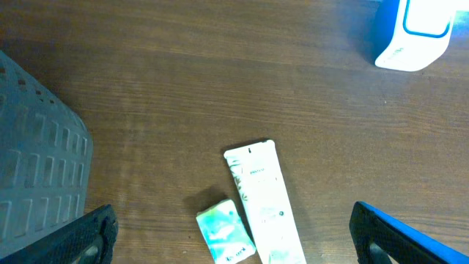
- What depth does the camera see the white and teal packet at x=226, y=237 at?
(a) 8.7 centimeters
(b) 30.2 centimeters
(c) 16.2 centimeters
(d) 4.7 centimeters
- b
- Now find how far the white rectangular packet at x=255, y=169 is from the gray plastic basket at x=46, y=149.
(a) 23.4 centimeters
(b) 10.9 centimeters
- a
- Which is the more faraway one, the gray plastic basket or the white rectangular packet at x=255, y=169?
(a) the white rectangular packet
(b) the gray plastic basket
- a
